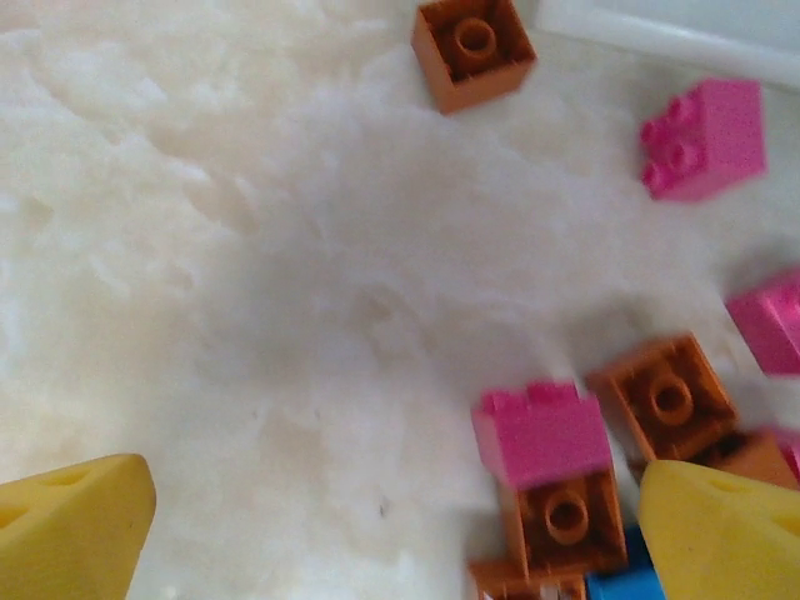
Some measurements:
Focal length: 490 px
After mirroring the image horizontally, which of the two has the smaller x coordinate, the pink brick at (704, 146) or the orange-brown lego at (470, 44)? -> the pink brick
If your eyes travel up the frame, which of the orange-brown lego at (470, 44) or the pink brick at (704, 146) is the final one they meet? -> the orange-brown lego
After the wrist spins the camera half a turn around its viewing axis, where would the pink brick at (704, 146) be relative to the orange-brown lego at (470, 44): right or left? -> left
